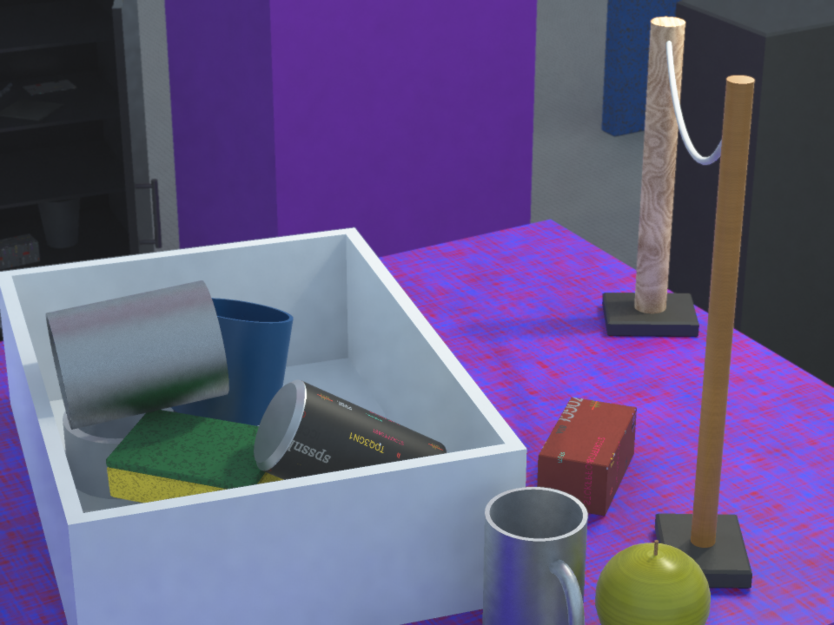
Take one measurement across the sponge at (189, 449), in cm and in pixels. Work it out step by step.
Physical size ≈ 10.2 cm
Edge pixels: (106, 464), (254, 439)
Size in the image = √((254 - 106)² + (464 - 439)²) = 150 px
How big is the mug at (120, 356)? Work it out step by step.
Physical size ≈ 11.4 cm
Edge pixels: (57, 371), (220, 335)
Size in the image = √((220 - 57)² + (371 - 335)²) = 167 px
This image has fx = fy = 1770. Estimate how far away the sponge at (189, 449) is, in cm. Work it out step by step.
Depth = focal length × physical size / size in the image = 1770 × 10.2 / 150 = 120.4 cm
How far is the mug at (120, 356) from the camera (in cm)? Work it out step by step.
Depth = focal length × physical size / size in the image = 1770 × 11.4 / 167 = 120.8 cm
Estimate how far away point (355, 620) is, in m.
1.18
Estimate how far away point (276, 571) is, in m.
1.14
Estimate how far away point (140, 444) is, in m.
1.23
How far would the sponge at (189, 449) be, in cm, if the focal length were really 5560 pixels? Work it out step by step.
Depth = focal length × physical size / size in the image = 5560 × 10.2 / 150 = 378.1 cm
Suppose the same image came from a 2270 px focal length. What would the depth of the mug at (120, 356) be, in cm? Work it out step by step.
Depth = focal length × physical size / size in the image = 2270 × 11.4 / 167 = 155.0 cm
